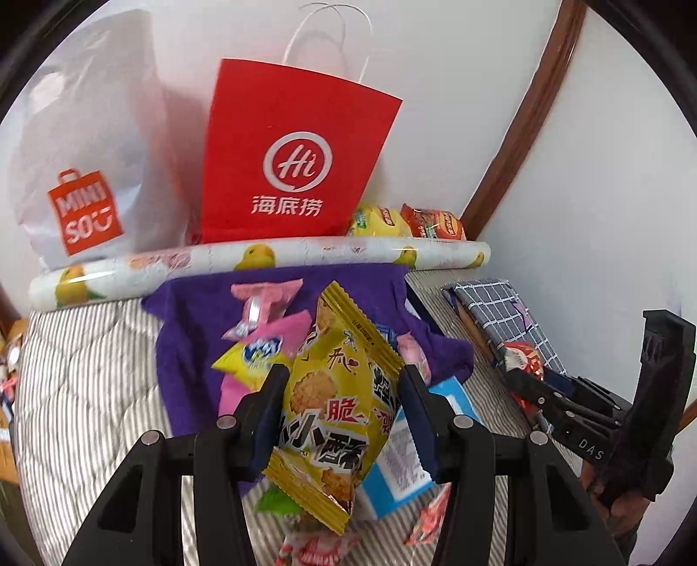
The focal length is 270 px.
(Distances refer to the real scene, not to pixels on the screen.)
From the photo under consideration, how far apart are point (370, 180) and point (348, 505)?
54.5 cm

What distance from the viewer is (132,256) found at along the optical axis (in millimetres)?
234

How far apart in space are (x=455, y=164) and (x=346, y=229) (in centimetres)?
37.5

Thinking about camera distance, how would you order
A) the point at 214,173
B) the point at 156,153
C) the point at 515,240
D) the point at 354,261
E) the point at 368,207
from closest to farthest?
the point at 156,153 → the point at 214,173 → the point at 354,261 → the point at 368,207 → the point at 515,240

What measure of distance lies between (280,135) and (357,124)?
96 mm

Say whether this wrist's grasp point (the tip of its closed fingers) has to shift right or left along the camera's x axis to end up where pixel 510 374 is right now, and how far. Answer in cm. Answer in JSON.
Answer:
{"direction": "right", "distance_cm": 13.1}

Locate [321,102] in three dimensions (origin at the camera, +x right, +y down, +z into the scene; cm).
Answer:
(-2.5, -22.2, 23.5)

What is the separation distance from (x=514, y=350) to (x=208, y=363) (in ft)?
0.931

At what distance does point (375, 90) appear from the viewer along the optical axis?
243 millimetres

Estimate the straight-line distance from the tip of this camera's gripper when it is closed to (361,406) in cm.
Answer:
4.6

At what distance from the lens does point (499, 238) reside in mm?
663

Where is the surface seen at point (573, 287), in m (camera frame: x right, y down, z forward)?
(0.573, -0.039, 0.484)

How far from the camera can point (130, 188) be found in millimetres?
191

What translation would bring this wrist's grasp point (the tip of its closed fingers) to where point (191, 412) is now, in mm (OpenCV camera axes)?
(-125, 56, 51)

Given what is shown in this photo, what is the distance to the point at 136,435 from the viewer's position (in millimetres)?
173

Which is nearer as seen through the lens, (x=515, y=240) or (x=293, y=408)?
(x=293, y=408)

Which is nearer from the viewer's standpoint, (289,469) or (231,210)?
(289,469)

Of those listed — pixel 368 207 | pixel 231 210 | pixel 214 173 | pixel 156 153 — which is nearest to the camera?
pixel 156 153

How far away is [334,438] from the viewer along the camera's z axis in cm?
7.7

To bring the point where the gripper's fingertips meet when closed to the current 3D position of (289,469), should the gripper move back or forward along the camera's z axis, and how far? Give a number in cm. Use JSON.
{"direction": "back", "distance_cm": 4.9}

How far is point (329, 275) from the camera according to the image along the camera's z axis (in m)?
0.370

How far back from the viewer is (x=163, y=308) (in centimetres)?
25.2

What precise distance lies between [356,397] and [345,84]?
30.9 centimetres

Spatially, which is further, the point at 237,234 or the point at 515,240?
the point at 515,240

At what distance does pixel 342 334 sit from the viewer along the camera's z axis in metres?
0.103

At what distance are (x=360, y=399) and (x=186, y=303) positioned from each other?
0.851 ft

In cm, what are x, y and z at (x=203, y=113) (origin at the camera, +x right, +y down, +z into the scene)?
(-20.1, -27.2, 27.4)
